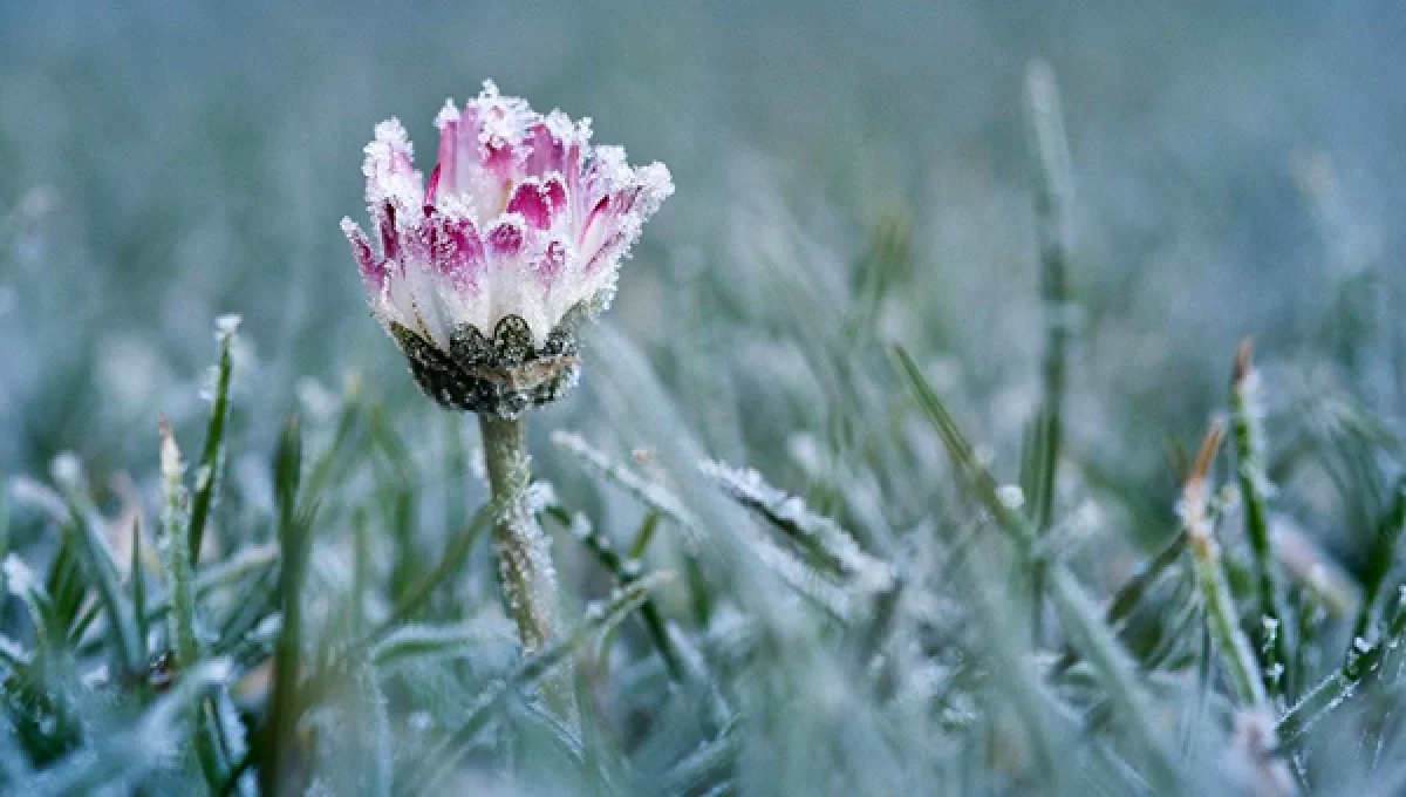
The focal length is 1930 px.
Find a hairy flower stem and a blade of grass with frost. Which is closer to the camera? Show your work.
Hairy flower stem: pixel (523, 552), depth ≈ 9.1 cm
Blade of grass with frost: pixel (1050, 276), depth ≈ 12.4 cm
Compare the depths: 9.1 < 12.4
Closer: hairy flower stem
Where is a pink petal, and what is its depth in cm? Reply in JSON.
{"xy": [448, 147], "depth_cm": 9.3}
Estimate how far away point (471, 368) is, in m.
0.087
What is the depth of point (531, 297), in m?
0.087
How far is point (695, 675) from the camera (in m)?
0.099
